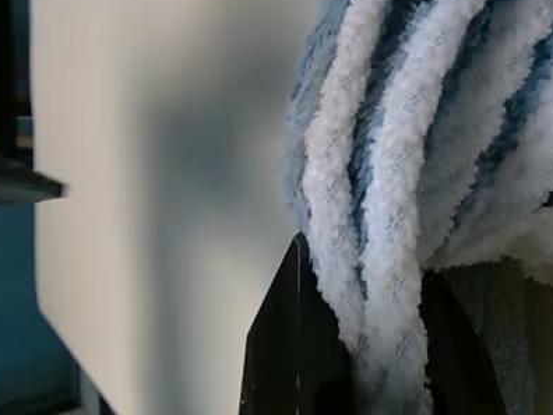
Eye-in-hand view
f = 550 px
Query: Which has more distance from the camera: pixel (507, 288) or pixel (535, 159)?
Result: That would be pixel (507, 288).
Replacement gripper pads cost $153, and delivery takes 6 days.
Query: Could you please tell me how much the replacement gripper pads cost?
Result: $153
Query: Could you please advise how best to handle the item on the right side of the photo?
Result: Grip a bunched fold and lift gently.
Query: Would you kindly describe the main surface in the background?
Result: It is a smooth, cream-coloured surface with a soft shadow across it.
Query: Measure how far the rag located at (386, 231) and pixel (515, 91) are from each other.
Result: My estimate is 1.3 in.
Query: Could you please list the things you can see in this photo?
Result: I can see a fluffy white and blue striped fabric, black gripper parts, a pale surface and a dark pointed part at the left edge.
